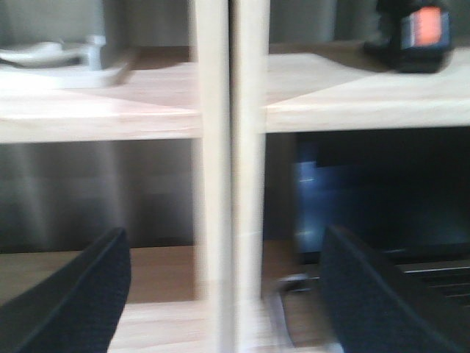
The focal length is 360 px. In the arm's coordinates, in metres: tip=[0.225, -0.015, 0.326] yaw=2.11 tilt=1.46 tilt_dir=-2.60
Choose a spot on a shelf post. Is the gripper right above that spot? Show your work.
Shelf post: at (228, 146)
Going straight down, the gripper lands at: (225, 286)
Gap right in the image ≈ 0.004 m
Gap up in the image ≈ 0.143 m
Image right, in the arm's axes = (cos(yaw), sin(yaw)) = (cos(2.11), sin(2.11)) = (-0.513, 0.858)
Image up, in the arm's axes = (-sin(yaw), cos(yaw)) = (-0.858, -0.513)
Move = gap right · image right + gap up · image up = 0.004 · (-0.513, 0.858) + 0.143 · (-0.858, -0.513) = (-0.125, -0.070) m
New position = tip + move = (0.225, -0.015) + (-0.125, -0.070) = (0.100, -0.085) m
Distance to move = √((-0.125)² + (-0.070)²) = 0.143 m
Lined up (within 0.02 m)? 0.143 ≥ 0.02, so no
